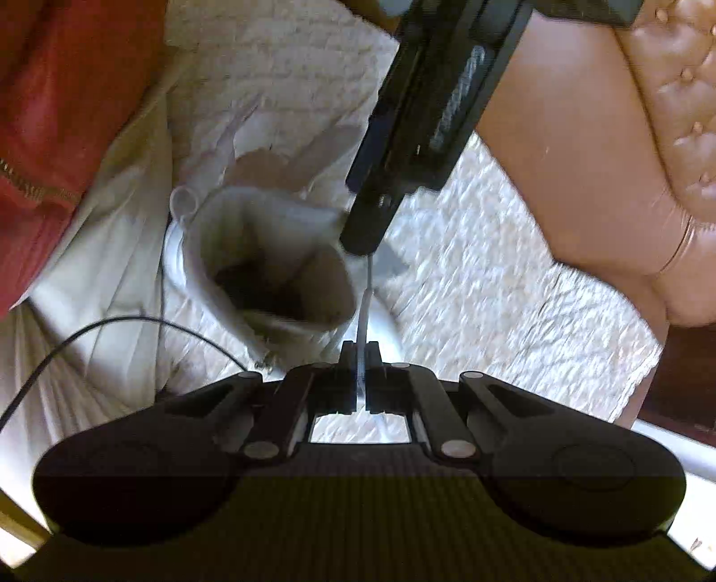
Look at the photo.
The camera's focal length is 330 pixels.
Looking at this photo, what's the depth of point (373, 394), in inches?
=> 4.1 in.
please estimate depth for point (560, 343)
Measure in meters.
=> 0.501 m.
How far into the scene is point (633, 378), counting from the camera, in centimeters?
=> 45.3 cm.
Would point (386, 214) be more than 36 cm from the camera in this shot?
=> No.
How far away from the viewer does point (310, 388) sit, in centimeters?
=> 9.0 cm.
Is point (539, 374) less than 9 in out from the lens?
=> No.
